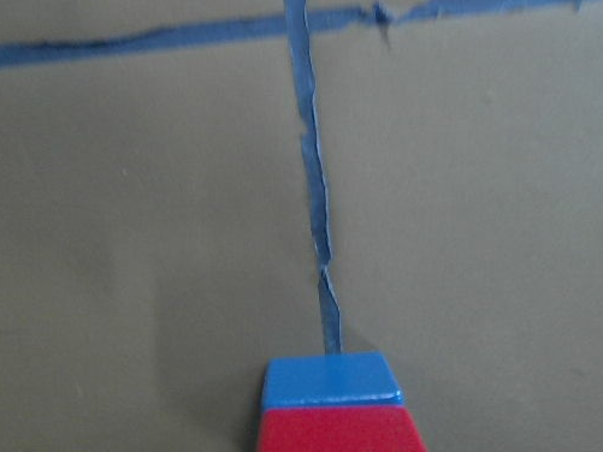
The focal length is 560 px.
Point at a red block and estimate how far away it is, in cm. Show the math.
Pixel: (341, 428)
Edges: (260, 428), (415, 428)
Apparent size = 415 - 260 = 155 px
Actual size ~ 5.0 cm
Distance = focal length * actual size / apparent size = 560 * 5.0 / 155 = 18.1 cm
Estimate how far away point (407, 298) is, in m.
0.24
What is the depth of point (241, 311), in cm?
24.0
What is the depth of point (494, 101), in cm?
24.8
